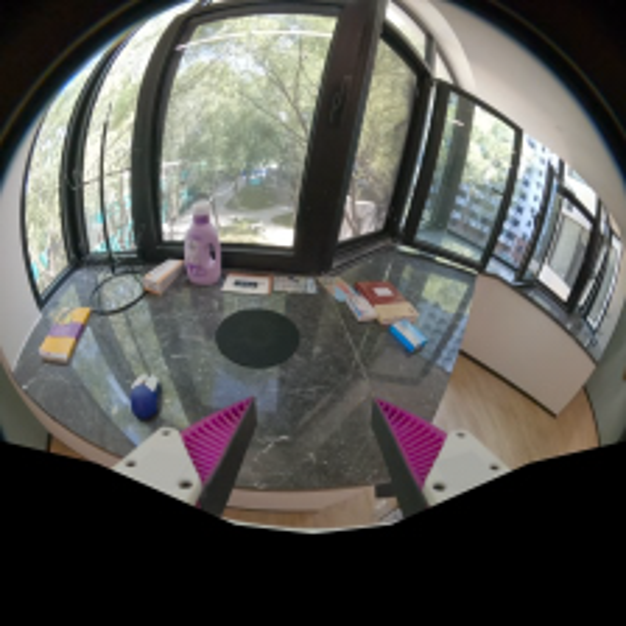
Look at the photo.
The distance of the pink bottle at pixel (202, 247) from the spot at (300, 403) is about 21.4 inches.
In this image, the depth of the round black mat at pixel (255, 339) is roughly 24.1 inches.
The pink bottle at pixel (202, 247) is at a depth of 27.0 inches.
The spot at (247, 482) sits 13.0 inches from the camera.
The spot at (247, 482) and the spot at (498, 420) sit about 79.8 inches from each other.
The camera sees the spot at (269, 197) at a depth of 30.1 inches.
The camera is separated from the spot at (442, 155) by 39.3 inches.
